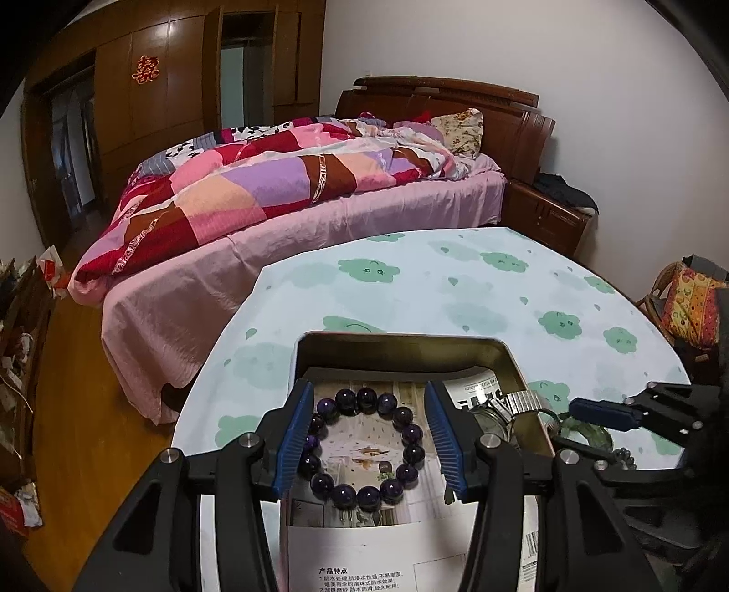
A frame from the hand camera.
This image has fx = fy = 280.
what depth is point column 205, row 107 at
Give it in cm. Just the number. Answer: 190.2
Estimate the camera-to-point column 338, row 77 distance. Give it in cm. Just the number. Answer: 230.0
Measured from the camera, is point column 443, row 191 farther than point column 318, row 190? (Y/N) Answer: Y
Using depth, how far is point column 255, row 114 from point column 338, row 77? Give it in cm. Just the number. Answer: 108.8
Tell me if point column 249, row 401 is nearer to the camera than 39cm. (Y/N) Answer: Y
